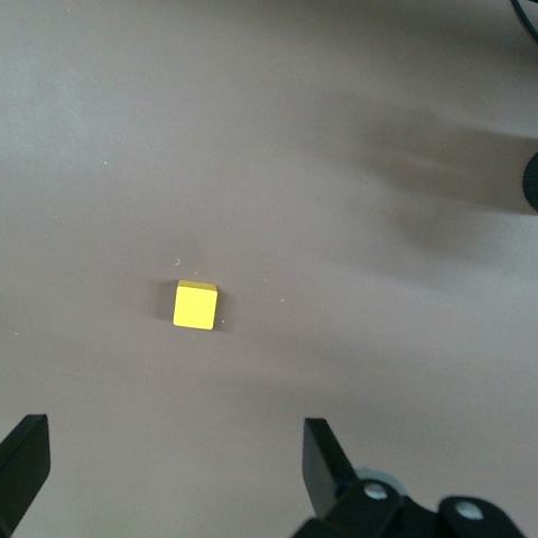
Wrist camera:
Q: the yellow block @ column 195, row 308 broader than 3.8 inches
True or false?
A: false
